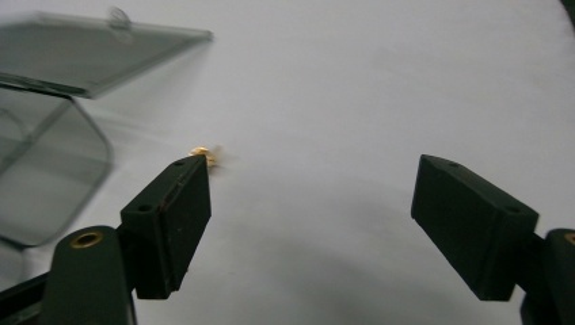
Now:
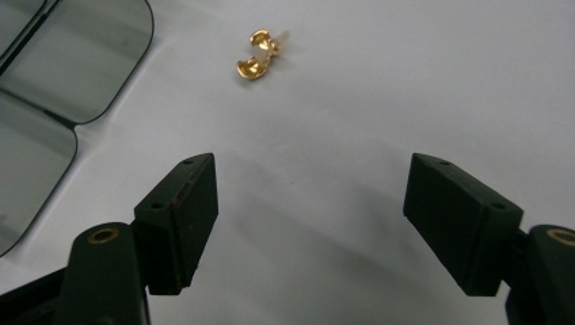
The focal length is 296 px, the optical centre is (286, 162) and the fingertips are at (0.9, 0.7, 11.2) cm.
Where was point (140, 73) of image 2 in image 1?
[98, 196]
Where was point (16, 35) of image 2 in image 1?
out of view
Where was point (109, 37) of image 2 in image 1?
[71, 168]
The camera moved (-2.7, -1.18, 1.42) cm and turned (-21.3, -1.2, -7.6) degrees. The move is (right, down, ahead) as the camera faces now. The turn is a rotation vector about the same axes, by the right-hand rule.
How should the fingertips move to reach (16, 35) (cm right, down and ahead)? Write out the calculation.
Same point in image 1: out of view, so can't triangulate
Estimated depth ≈ 13.8 cm
Right of the camera = (x - centre x) · depth / focal length = (16 - 286) · 13.8 / 296 = -12.6 cm
Down from the camera = (y - centre y) · depth / focal length = (35 - 162) · 13.8 / 296 = -5.9 cm
Offset = (right, down, depth) - fingertips = (-12.6, -5.9, 13.8) - (0.9, 0.7, 11.2) = (-13.5, -6.6, 2.6) cm
Between the fingers? no
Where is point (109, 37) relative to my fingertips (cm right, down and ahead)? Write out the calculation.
Same point in image 1: (71, 168)
Lens distortion: small
Without the rotation = (71, 168) rotated by (21.3, 1.2, 7.6) degrees = (72, 23)
Shift in x = 72 - 109 = -37 px
Pixels from centre = 72 - 286 = -214 px
Depth = (focal length · move right - pixels from centre · move ahead) / shift = (296 · (-2.7) - (-214) · 1.42) / (-37) = (-799.2 - (-303.88)) / (-37) = -495.32 / (-37) = 13.4 cm
Right of the camera = (x - centre x) · depth / focal length = (109 - 286) · 13.4 / 296 = -8.0 cm
Down from the camera = (y - centre y) · depth / focal length = (37 - 162) · 13.4 / 296 = -5.7 cm
Offset = (right, down, depth) - fingertips = (-8.0, -5.7, 13.4) - (0.9, 0.7, 11.2) = (-8.9, -6.4, 2.2) cm
Between the fingers? no
